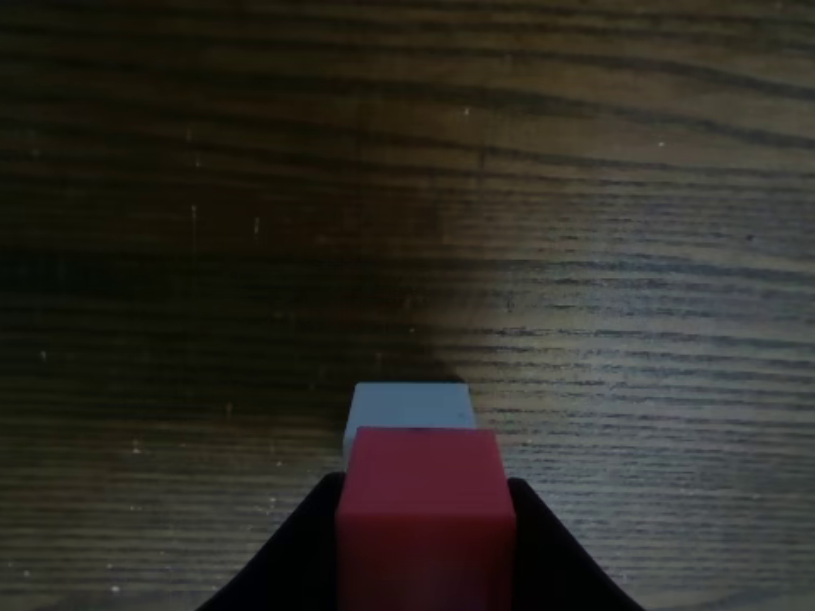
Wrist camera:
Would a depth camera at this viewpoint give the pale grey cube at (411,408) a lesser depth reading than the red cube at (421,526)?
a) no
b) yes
a)
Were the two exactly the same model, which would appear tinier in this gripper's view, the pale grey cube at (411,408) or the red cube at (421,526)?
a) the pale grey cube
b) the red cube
a)
